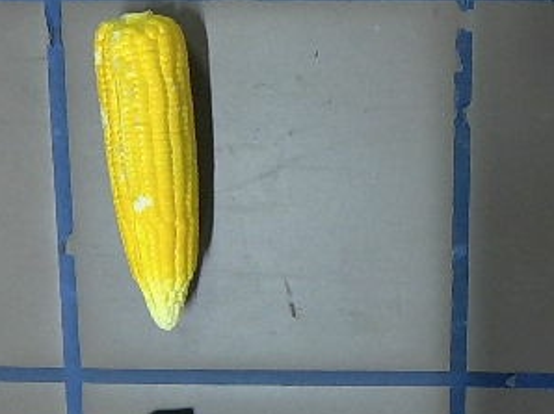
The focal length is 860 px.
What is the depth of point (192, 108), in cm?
49.1
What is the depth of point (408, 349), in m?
0.528
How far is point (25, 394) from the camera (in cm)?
53.8
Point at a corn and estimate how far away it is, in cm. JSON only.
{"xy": [144, 80], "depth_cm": 46.6}
